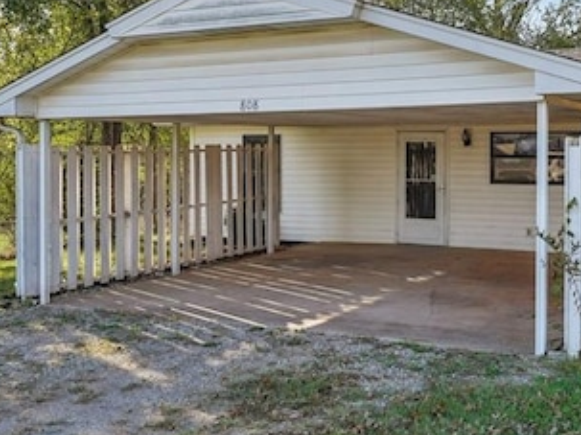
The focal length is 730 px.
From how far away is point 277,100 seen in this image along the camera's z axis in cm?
722

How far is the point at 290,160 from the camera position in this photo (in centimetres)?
1427

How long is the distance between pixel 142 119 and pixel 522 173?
629 cm

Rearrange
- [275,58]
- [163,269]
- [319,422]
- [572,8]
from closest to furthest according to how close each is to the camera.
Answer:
[319,422] < [275,58] < [163,269] < [572,8]

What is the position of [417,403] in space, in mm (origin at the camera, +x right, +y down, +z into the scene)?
(844, 1221, 4824)

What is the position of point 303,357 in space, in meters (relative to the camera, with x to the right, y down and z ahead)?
(0.13, 1.15, 6.14)

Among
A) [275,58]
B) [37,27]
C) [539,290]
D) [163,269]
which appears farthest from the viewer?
[37,27]

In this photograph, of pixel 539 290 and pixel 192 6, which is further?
pixel 192 6

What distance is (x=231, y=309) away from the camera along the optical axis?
818 centimetres

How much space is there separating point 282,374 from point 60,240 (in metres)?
4.57

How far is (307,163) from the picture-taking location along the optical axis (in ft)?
46.3

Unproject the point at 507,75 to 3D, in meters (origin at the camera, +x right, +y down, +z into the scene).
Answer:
(1.80, -1.18, 5.80)

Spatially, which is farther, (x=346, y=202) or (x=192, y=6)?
(x=346, y=202)

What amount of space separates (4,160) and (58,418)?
12.8 m

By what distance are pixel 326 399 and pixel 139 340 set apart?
2551 millimetres

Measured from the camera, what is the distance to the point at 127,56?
834 cm

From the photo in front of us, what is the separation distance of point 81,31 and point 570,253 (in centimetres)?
1178

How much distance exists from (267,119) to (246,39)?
346cm

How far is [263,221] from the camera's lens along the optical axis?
42.2ft

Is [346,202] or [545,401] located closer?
[545,401]

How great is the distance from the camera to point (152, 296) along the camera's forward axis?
29.8ft

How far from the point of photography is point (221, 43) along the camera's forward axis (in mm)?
7557

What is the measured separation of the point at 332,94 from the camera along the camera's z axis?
6791mm
